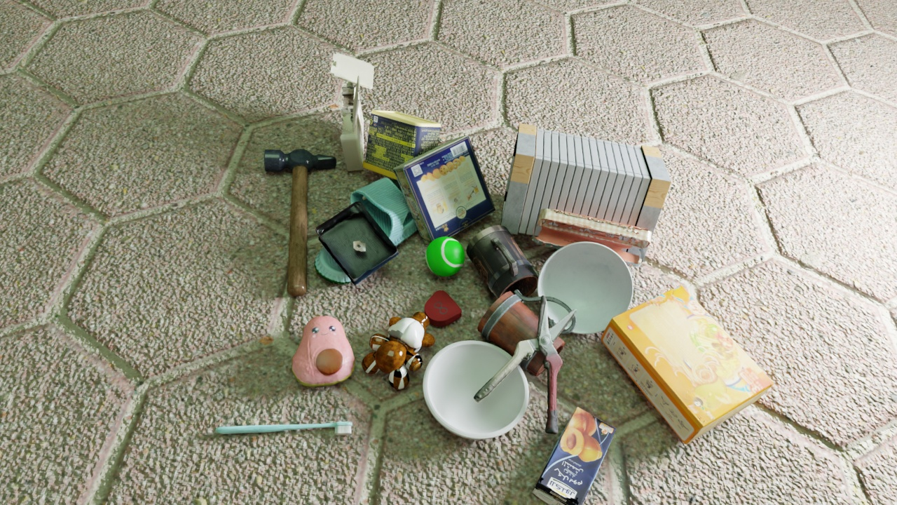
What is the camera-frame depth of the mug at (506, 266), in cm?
102.8
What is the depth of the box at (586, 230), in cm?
103.6
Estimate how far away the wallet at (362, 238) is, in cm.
102.5
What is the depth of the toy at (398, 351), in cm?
94.6
